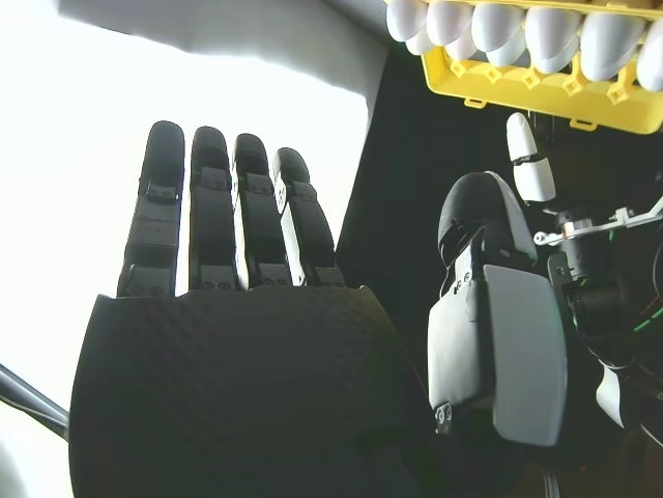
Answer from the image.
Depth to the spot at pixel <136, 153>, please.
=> 13.1 inches
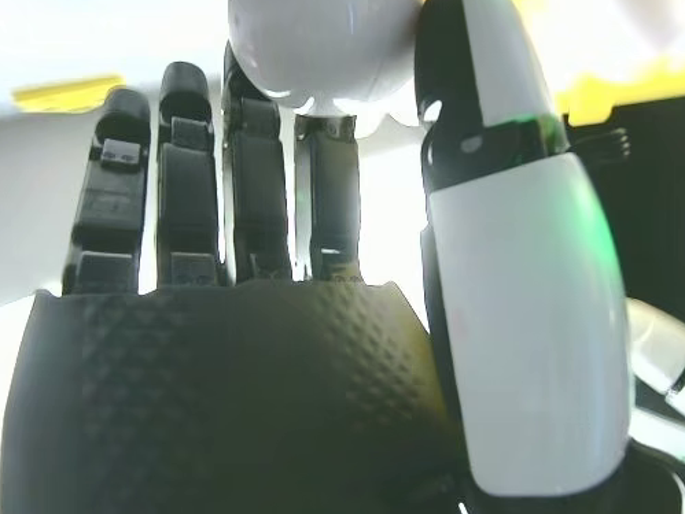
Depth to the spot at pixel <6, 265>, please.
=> 12.0 inches
